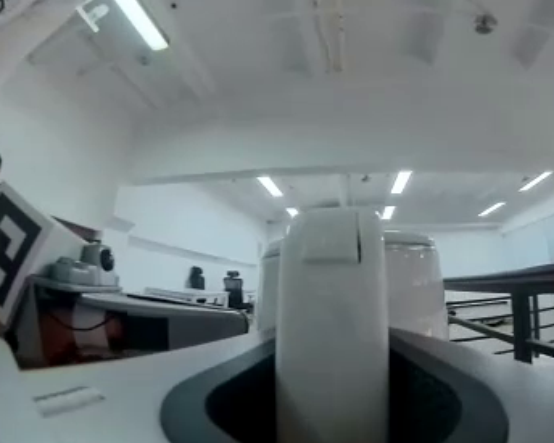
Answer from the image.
Prompt: Find the real distance, not the image one, between the point at 334,116 and the point at 150,103.
A) 136 centimeters
B) 269 centimeters
Response: B)

Prompt: Let me know the depth of the point at 334,116.
A) 239 centimeters
B) 897 centimeters
C) 1737 centimeters
D) 463 centimeters
Response: A)

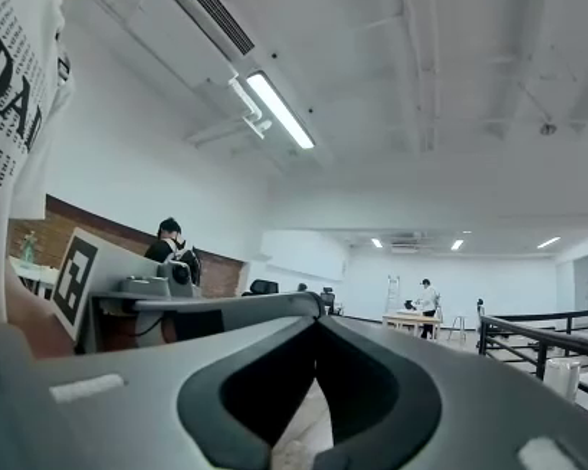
Prompt: Find the real distance, not the image one, between the point at 417,19 and the point at 236,273.
A) 416 centimeters
B) 1027 centimeters
C) 653 centimeters
Response: A)

Prompt: Let me know the depth of the point at 315,122.
A) 519 centimeters
B) 272 centimeters
Response: B)

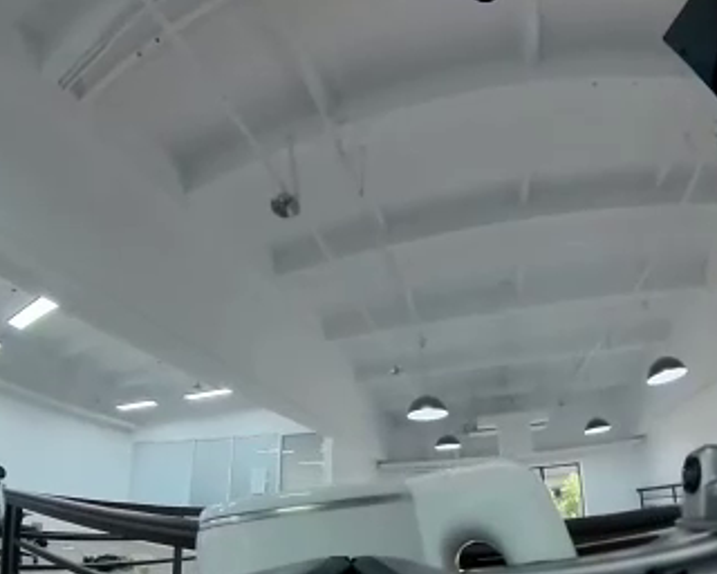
Prompt: Find the real distance, not the image one, between the point at 375,348 and the point at 305,252.
A) 137 centimeters
B) 90 centimeters
C) 209 centimeters
Response: C)

Prompt: Let me know the depth of the point at 397,288.
A) 870 centimeters
B) 409 centimeters
Response: B)

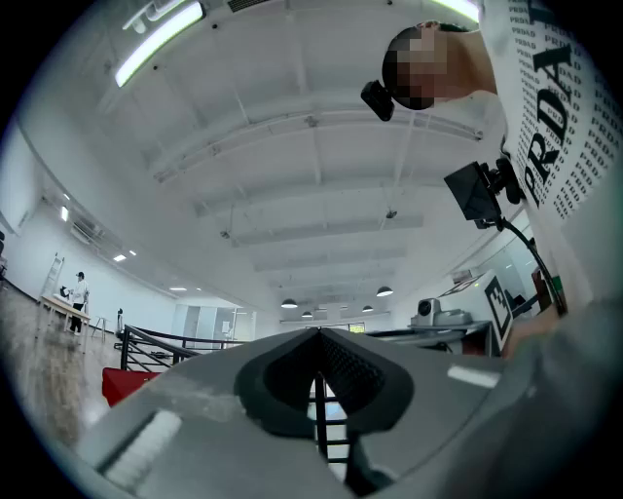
Prompt: Find the real distance, not the image one, between the point at 360,179 and the point at 326,290.
A) 168 centimeters
B) 848 centimeters
C) 288 centimeters
D) 494 centimeters
Response: D)

Prompt: Let me know the depth of the point at 268,241.
A) 950 centimeters
B) 227 centimeters
C) 589 centimeters
D) 366 centimeters
Response: D)

